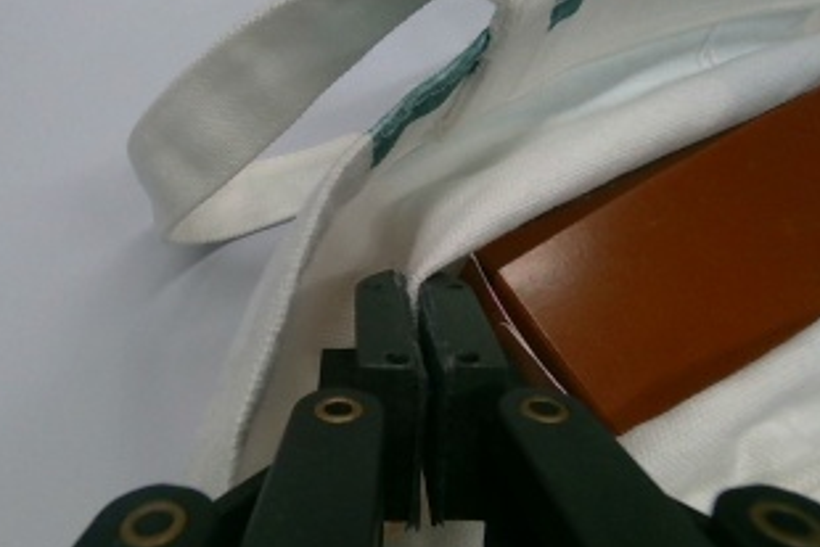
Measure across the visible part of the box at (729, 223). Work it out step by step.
True size ≈ 4.2 cm
Endpoints: (691, 148), (786, 337)
Size in the image = √((786 - 691)² + (337 - 148)²) = 212 px
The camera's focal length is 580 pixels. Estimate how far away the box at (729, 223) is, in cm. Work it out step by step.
Depth = focal length · true size / size in the image = 580 · 4.2 / 212 = 11.5 cm
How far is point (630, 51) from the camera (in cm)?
15.9
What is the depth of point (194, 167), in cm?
12.2
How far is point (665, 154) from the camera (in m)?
0.12
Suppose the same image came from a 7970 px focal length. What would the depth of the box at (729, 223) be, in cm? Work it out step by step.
Depth = focal length · true size / size in the image = 7970 · 4.2 / 212 = 157.9 cm
